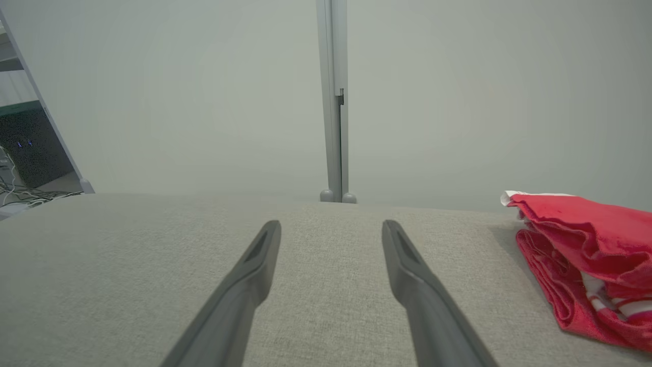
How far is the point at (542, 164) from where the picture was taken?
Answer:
Around 0.533 meters.
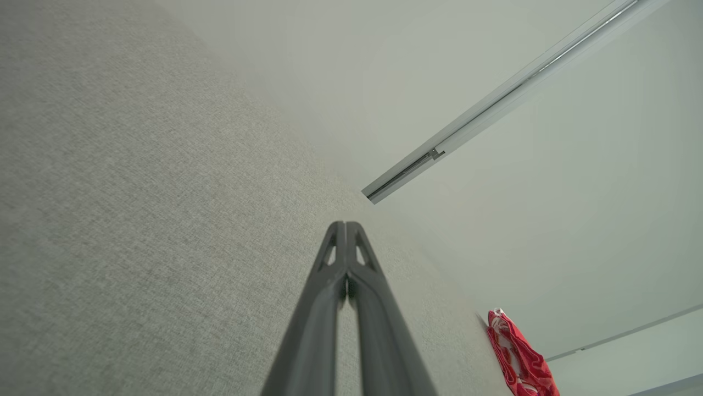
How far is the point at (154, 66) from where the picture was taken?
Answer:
Around 0.255 meters.
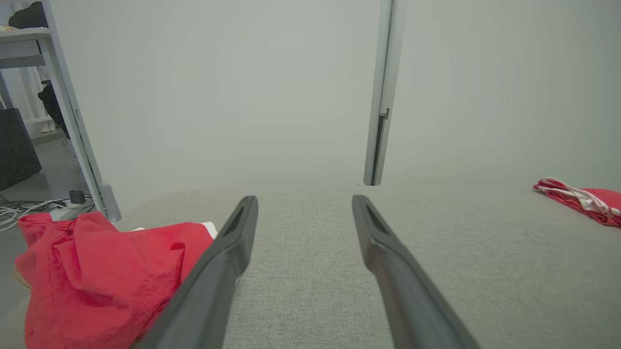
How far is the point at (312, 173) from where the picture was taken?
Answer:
Around 0.848 meters.
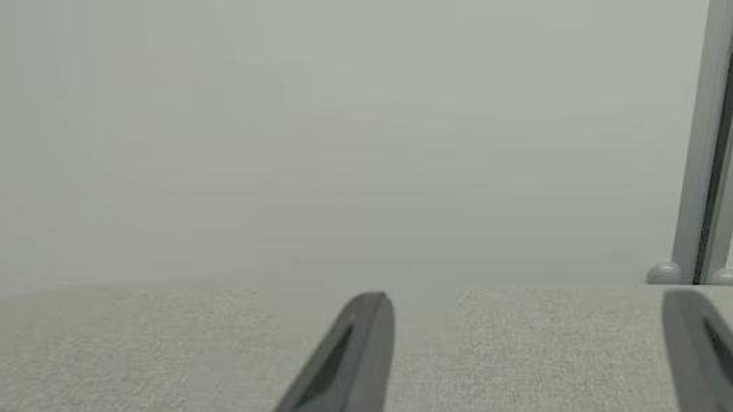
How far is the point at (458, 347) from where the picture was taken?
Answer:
Around 0.366 meters.
